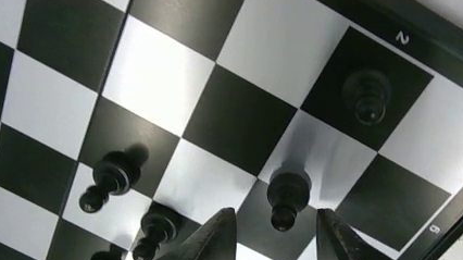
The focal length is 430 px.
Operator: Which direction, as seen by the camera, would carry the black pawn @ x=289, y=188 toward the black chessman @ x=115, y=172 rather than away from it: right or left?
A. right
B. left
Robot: B.
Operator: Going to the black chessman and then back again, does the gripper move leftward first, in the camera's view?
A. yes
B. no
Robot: A.
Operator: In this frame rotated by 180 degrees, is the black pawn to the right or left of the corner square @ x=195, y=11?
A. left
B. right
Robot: A.
